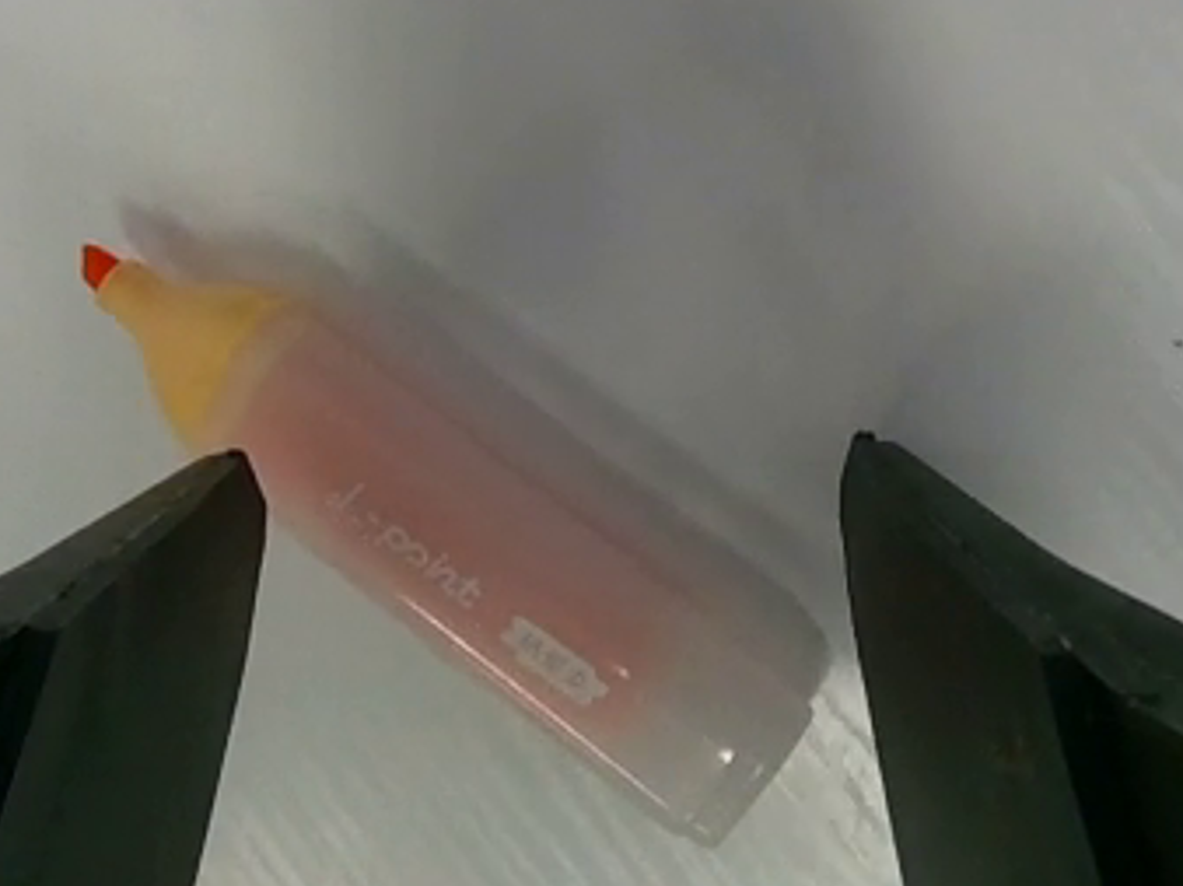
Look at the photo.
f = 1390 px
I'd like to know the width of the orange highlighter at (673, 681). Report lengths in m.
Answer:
I'd put it at 0.023 m.
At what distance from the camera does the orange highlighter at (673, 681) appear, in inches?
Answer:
Estimated at 6.1 in.
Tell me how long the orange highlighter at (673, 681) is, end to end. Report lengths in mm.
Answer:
About 100 mm, I think.
